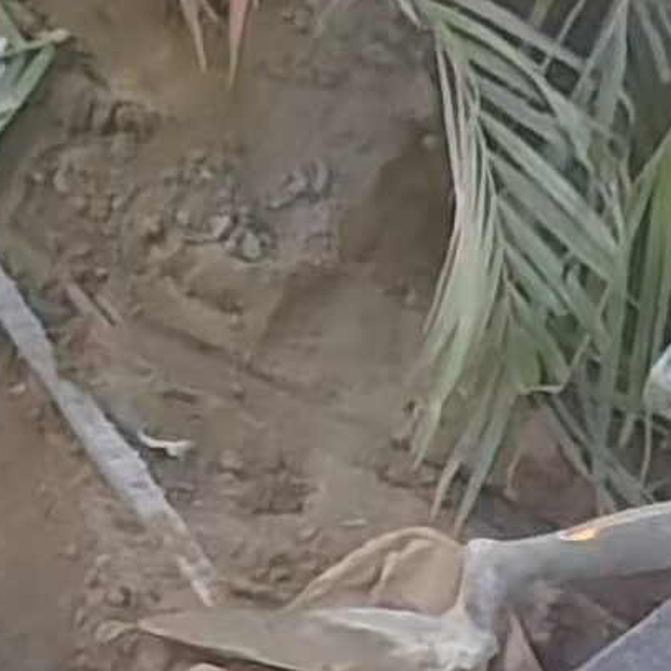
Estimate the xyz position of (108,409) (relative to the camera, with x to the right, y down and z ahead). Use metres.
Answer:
(-0.144, 0.047, 0.759)

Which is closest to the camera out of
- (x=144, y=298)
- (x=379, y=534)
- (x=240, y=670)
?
(x=240, y=670)

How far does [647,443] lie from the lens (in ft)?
2.552

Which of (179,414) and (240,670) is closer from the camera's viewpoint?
(240,670)

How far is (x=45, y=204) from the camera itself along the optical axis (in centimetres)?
82.6

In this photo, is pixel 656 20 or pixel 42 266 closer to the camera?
pixel 656 20

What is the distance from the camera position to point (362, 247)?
32.04 inches

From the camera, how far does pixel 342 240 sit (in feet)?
2.673

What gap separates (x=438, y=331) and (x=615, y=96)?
188 millimetres

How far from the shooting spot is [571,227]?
67.0 cm

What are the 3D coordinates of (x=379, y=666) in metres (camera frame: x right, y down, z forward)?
(0.023, 0.170, 0.602)

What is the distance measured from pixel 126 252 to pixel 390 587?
0.289 m

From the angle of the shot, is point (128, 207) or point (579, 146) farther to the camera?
point (128, 207)

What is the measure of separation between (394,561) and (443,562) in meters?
0.029

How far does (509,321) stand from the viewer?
702mm

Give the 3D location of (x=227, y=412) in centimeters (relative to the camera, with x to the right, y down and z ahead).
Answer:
(-6.9, 5.0, 76.4)

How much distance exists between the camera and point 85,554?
2.299 ft

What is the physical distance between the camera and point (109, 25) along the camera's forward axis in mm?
822

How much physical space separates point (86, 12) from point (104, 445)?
29.9cm

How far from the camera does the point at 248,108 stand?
0.794 meters

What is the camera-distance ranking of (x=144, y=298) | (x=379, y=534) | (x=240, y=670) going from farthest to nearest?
(x=144, y=298) > (x=379, y=534) > (x=240, y=670)

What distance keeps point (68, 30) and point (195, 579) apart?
1.277 ft

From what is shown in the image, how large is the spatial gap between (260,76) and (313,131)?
0.158 ft
